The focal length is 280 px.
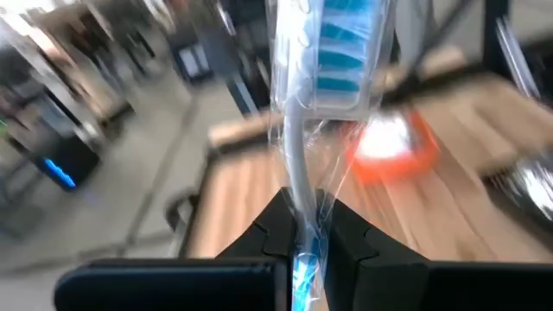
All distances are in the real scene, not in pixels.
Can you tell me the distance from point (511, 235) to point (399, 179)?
0.18 m

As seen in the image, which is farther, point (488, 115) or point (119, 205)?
point (119, 205)

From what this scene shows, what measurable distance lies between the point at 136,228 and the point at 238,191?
194.3cm

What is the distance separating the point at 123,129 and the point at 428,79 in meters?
4.56

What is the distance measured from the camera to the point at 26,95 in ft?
11.00

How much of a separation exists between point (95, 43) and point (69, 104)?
1.35 meters

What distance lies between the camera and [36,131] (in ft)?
10.97

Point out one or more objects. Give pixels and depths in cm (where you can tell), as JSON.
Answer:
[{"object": "clear-wrapped toothbrush", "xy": [297, 173]}, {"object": "orange basket", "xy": [390, 148], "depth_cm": 50.1}]

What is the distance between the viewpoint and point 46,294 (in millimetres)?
2042

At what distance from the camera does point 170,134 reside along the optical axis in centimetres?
348.0

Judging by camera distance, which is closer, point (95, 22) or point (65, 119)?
point (65, 119)

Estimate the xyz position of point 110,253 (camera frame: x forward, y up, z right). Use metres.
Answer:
(2.122, -0.733, -1.287)

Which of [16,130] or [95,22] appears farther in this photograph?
[95,22]

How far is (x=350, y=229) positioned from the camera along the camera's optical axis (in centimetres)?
7.1

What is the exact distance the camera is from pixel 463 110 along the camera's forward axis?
1.964 ft

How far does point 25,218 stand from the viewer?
3144 millimetres

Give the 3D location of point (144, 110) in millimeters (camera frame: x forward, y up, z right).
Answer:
(4658, 799, -2233)

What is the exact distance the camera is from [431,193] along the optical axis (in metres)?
0.47
